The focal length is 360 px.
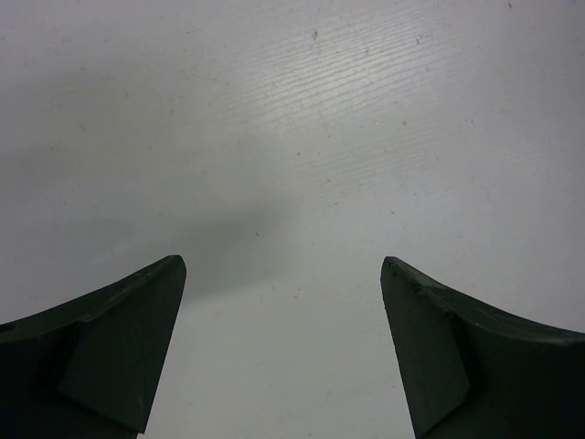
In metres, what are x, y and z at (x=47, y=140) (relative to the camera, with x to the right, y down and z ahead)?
(-0.139, -0.045, 0.199)

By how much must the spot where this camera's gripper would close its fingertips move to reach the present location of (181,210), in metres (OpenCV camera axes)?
(-0.066, -0.023, 0.078)

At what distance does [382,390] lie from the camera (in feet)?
1.032

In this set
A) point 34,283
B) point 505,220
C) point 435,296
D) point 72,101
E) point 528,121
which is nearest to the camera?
point 435,296

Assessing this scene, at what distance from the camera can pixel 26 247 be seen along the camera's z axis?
0.214 m

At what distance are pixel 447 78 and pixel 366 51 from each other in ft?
0.200

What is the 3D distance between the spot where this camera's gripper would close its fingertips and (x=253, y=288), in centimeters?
11.3

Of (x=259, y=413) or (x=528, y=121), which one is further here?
(x=259, y=413)

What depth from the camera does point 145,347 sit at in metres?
0.112

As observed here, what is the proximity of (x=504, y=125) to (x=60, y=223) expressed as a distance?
307 mm

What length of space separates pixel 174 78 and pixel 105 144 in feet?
0.183

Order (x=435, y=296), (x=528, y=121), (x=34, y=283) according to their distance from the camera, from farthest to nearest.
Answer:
1. (x=528, y=121)
2. (x=34, y=283)
3. (x=435, y=296)

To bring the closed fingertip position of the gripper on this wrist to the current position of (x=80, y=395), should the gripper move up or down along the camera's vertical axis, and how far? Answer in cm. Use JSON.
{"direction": "down", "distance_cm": 2.3}

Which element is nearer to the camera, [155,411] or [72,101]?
[72,101]

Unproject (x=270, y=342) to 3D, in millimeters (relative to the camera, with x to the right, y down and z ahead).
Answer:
(-18, 94, 274)

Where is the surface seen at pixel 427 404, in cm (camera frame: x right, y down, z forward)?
(3.8, 5.2, 9.8)

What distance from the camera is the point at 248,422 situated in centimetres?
29.5

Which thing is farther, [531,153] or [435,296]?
[531,153]

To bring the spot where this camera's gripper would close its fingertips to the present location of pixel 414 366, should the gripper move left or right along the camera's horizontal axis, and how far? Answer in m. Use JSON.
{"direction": "right", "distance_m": 0.043}

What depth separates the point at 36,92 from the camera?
0.628 feet

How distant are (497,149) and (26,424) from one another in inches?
11.67

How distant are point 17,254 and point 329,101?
214 mm

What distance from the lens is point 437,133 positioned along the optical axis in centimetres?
24.8

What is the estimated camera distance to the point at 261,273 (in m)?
0.253

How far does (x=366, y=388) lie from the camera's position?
31.0 cm

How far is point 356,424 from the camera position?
0.322 meters

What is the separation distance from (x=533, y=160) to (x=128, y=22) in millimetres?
293
